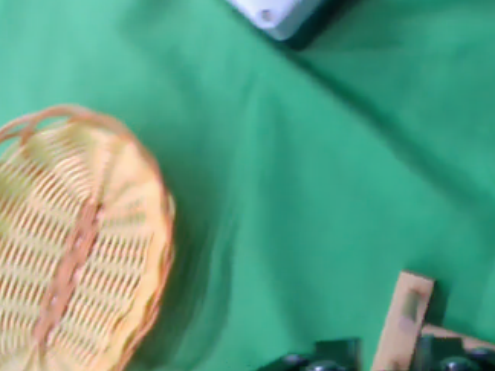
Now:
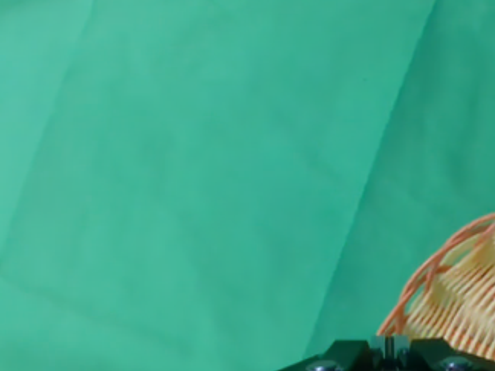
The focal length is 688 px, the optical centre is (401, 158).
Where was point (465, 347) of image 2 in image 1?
[29, 228]
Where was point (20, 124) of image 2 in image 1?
out of view
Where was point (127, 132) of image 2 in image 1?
out of view
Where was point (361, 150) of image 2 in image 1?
out of view
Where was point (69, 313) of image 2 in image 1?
out of view
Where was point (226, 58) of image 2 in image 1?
out of view
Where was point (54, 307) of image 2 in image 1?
out of view
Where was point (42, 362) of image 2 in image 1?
out of view
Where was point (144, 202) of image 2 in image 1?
out of view
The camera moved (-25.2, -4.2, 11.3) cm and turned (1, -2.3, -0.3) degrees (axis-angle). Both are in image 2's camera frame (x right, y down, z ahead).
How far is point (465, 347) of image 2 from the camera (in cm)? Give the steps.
Same point in image 1: (29, 228)
Lens distortion: small
Without the rotation = (29, 228) rotated by (-1, 2.3, 0.3) degrees = (63, 237)
Parallax in x = 63 − 465 = -402 px
Pixels from centre = 63 − 401 = -338 px
Depth = (focal length × move right − pixels from centre × move ahead) / parallax = (688 × (-25.2) − (-338) × 11.3) / (-402) = (-17337.6 − (-3819.4)) / (-402) = -13518.2 / (-402) = 33.6 cm
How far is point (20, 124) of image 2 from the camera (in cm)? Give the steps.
Same point in image 1: out of view, so can't triangulate
Depth ≈ 38.8 cm
